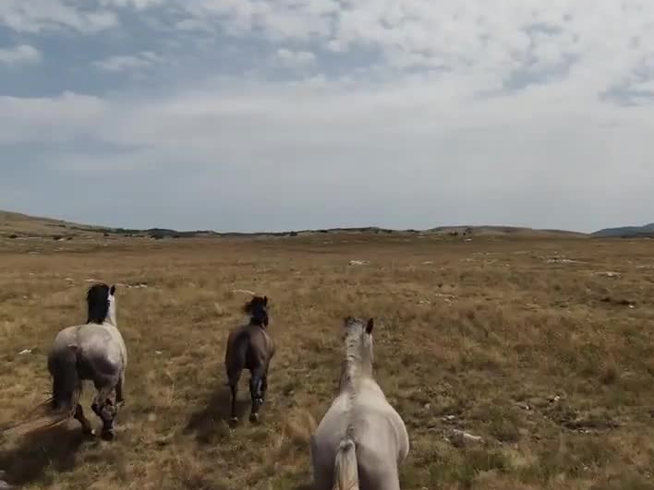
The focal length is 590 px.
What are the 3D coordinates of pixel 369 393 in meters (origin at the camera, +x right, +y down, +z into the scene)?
(0.62, 2.15, 8.35)

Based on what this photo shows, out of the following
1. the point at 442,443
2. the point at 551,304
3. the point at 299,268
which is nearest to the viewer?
the point at 442,443

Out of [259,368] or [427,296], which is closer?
[259,368]

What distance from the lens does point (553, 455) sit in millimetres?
10437

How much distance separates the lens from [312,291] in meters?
27.7

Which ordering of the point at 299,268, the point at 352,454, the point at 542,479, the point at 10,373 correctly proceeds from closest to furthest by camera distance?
1. the point at 352,454
2. the point at 542,479
3. the point at 10,373
4. the point at 299,268

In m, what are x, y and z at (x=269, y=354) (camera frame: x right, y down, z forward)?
(-1.25, 2.47, 13.19)

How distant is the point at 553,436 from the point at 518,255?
46069 mm

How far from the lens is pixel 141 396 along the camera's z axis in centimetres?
1393

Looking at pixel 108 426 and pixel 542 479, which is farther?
pixel 108 426

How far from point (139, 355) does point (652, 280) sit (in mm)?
27977

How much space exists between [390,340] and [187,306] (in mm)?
9541

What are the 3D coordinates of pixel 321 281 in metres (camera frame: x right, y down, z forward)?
(-0.20, 2.05, 31.84)

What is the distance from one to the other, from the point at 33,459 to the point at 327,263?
3880cm

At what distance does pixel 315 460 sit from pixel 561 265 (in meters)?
39.7

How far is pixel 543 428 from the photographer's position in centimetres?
1188

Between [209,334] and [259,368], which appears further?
[209,334]

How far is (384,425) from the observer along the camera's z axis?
7328 mm

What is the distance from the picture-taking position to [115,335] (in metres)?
12.2

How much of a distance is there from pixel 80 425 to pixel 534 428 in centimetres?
925

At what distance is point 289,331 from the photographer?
19.6m

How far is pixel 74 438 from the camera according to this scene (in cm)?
1151

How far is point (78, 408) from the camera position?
1097cm
